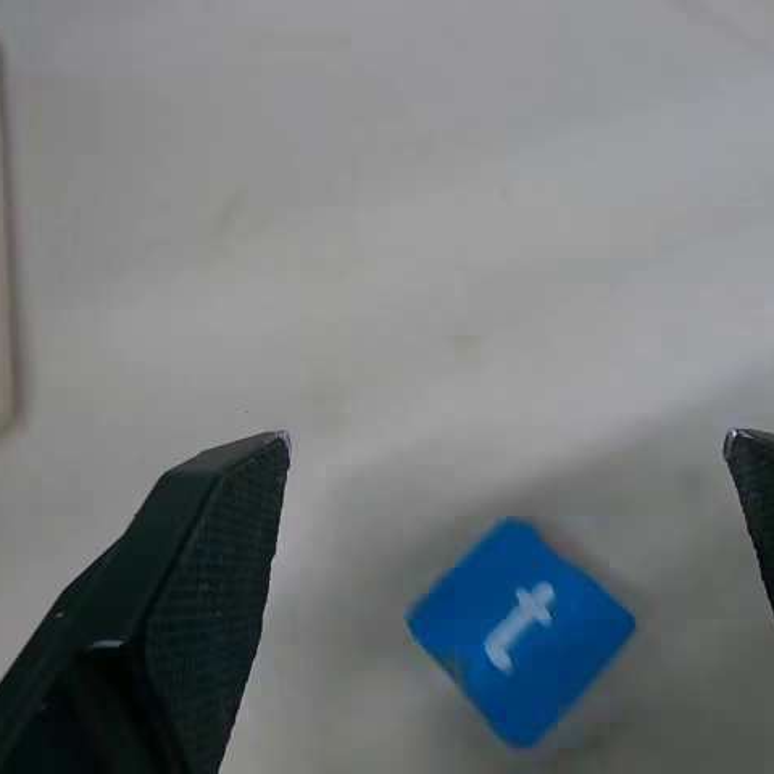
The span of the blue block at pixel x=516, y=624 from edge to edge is 2.9 cm.
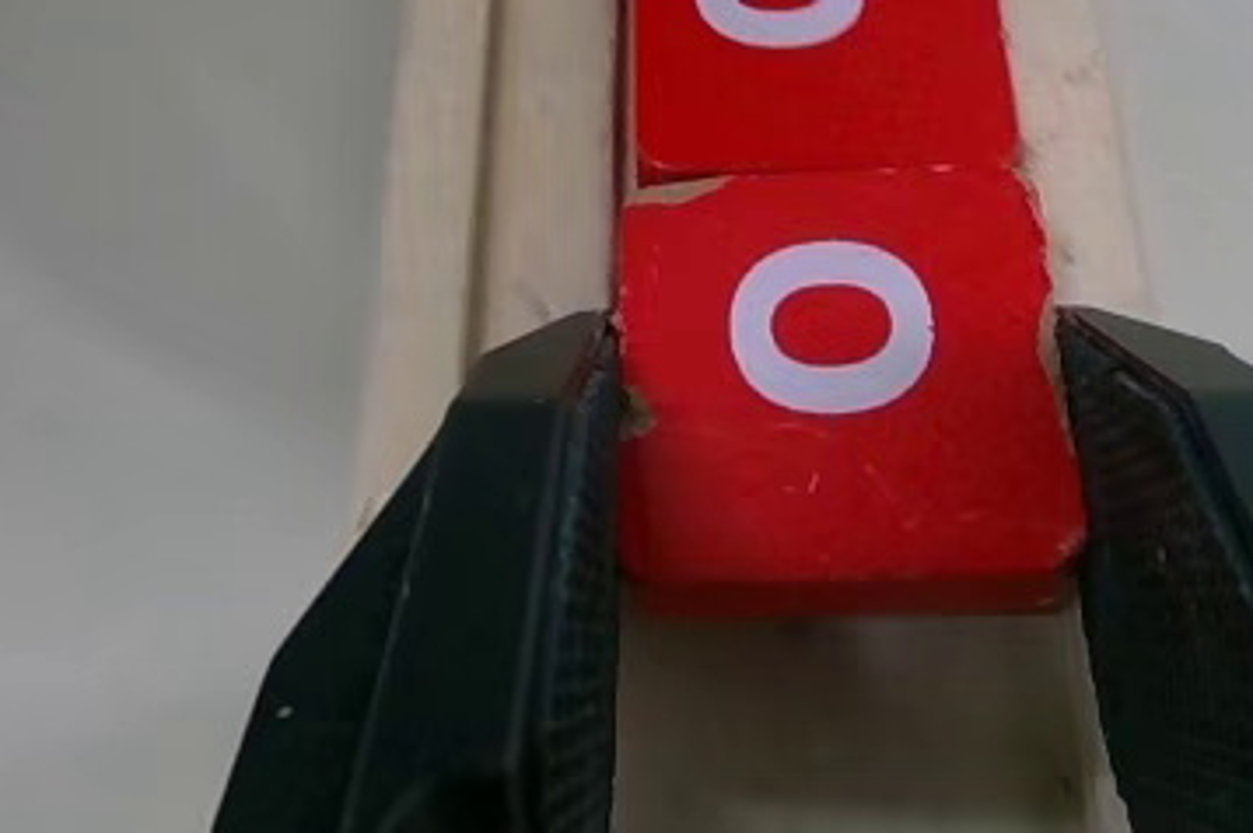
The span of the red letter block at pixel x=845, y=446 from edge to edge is 2.8 cm.
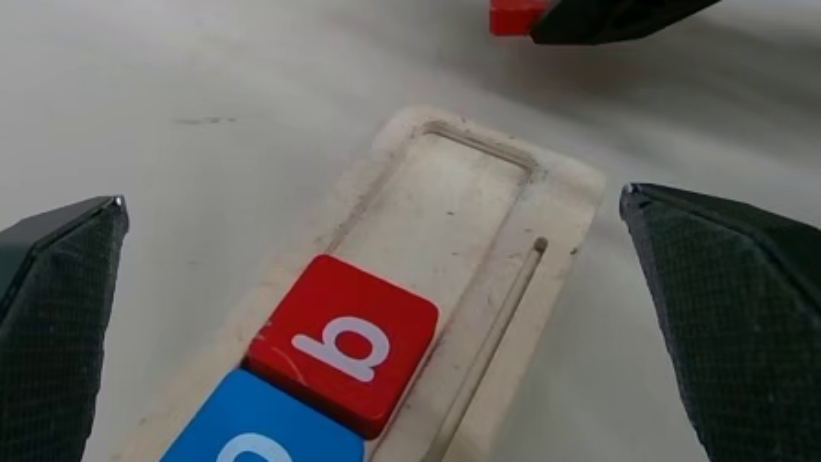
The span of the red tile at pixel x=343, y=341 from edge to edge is 3.1 cm.
